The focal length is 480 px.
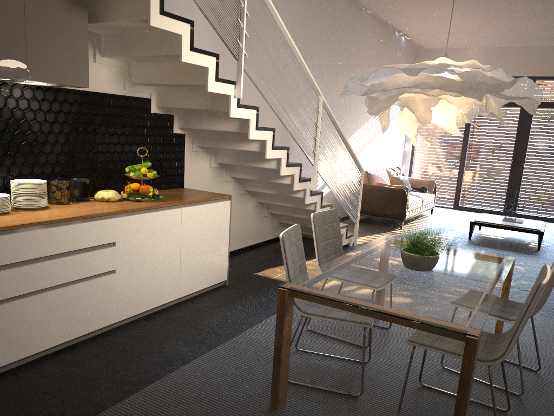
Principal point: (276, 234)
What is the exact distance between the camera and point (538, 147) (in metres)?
9.97

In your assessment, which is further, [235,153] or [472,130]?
[472,130]

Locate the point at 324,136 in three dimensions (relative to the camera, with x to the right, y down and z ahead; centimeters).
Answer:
(53, -107, 527)

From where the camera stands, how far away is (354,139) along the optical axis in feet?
27.9

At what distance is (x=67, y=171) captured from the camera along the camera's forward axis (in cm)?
365

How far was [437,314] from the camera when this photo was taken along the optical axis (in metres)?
2.27

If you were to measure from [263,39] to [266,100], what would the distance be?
0.49 m

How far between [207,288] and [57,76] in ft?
7.26

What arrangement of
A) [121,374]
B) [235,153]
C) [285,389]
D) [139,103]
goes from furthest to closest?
[235,153] → [139,103] → [121,374] → [285,389]

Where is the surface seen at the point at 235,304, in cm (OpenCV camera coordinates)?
(-37, 62, 420)

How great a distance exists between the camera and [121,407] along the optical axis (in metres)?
2.58

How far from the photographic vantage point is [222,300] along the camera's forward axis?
4.28m

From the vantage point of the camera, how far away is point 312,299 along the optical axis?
2497 mm

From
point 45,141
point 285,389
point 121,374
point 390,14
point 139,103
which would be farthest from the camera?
point 390,14

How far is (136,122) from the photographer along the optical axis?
4.15 meters

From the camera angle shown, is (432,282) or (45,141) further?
(45,141)

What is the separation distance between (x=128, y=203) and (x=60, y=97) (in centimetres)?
90

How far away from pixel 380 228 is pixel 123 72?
5.24 m

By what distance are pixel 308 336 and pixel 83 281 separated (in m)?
1.66

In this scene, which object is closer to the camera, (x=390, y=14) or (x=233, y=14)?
(x=233, y=14)

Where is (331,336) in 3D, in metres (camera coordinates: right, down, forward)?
(0.41, 0.78, 3.64)

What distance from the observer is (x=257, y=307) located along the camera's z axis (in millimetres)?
4168

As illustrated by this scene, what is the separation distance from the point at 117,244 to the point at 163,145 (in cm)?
139
